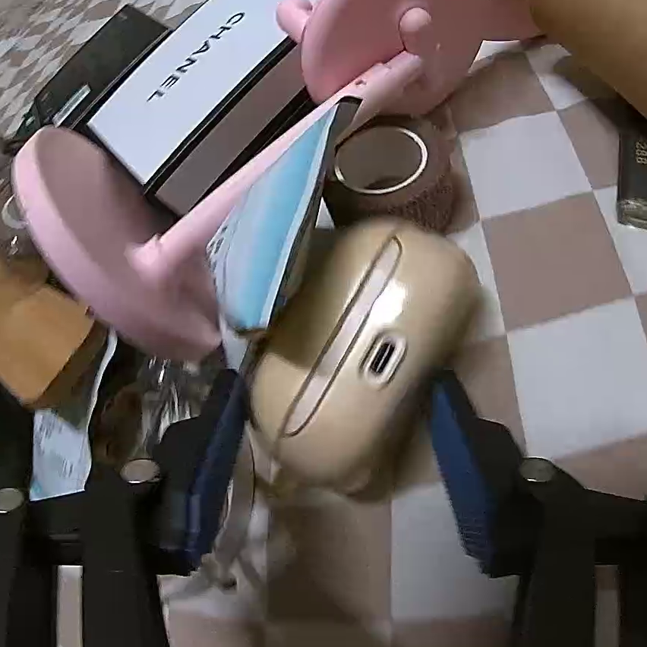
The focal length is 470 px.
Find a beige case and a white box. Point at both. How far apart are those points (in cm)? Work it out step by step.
Beige case: pixel (378, 310), depth ≈ 10.4 cm
White box: pixel (209, 97), depth ≈ 15.6 cm
Difference in the image plane ≈ 8.9 cm
Depth difference = 15.6 - 10.4 = 5.2 cm
Straight-line distance = √(difference in the image plane² + depth difference²) = √(8.9² + 5.2²) = 10.3 cm
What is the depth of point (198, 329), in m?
0.13
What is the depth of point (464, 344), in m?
0.13
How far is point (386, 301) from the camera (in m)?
0.10
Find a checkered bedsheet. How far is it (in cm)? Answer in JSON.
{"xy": [627, 355], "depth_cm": 10.6}
